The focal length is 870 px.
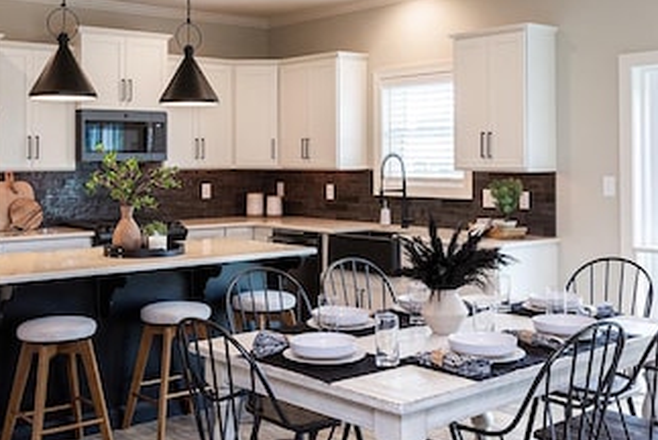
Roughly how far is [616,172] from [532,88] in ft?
2.35

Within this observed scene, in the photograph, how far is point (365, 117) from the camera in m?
6.82

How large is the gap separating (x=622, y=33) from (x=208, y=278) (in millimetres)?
2813

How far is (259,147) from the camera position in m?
7.34

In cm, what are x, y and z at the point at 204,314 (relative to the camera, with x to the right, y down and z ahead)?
(-64, 48, 452)

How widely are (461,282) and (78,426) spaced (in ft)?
7.21

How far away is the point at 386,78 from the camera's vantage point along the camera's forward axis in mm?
6613

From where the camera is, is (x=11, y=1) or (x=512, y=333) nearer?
(x=512, y=333)

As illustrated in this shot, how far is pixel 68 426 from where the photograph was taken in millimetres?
4197

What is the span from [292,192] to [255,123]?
75 cm

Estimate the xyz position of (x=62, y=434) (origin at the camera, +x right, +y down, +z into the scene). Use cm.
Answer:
(-133, 107, 440)

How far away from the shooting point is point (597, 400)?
2600mm

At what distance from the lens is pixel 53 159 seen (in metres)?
6.25

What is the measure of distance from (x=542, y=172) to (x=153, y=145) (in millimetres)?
3000

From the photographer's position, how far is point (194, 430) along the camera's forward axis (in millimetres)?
4536

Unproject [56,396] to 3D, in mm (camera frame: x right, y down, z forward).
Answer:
(-1386, 890, 4479)

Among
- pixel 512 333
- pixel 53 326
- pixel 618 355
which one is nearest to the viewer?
pixel 618 355

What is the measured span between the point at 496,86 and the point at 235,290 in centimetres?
208

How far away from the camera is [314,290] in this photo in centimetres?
640

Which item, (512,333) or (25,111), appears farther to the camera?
(25,111)

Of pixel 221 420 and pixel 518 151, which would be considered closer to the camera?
pixel 221 420

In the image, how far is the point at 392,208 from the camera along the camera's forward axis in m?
6.69

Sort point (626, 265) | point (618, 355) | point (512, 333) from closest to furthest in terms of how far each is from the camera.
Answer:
point (618, 355), point (512, 333), point (626, 265)
